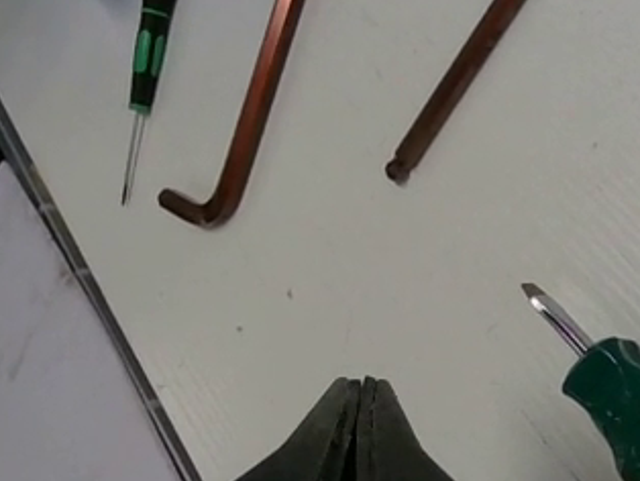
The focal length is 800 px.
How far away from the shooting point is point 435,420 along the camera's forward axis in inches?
11.73

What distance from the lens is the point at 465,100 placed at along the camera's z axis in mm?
304

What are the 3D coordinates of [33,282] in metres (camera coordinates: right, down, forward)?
(-0.168, 0.026, 0.487)

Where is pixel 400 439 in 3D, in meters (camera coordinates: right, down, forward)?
(0.011, 0.028, 0.110)

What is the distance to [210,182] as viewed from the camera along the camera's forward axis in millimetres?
395

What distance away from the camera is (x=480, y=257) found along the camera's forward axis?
11.52 inches

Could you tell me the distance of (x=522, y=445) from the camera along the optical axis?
27.3 centimetres

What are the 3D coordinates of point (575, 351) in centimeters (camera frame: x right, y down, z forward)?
(8.7, 3.8, 26.1)

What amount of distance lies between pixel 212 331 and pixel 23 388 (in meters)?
0.167

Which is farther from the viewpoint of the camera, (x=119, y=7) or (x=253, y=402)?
(x=119, y=7)

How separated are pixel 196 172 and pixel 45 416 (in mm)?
179

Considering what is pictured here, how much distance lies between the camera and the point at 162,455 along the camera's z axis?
0.399 meters

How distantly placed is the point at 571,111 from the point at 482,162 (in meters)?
0.038

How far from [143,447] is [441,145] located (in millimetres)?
220

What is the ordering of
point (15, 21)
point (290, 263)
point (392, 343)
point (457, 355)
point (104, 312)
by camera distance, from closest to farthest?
point (457, 355) < point (392, 343) < point (290, 263) < point (104, 312) < point (15, 21)

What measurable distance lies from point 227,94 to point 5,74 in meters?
0.213

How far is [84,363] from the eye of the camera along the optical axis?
0.447 m

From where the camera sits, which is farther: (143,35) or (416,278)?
(143,35)

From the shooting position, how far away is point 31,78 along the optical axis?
1.681ft

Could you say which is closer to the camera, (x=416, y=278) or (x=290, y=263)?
(x=416, y=278)

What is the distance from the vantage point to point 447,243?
11.93 inches

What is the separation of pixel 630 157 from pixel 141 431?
10.87 inches

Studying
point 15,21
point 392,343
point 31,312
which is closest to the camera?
point 392,343
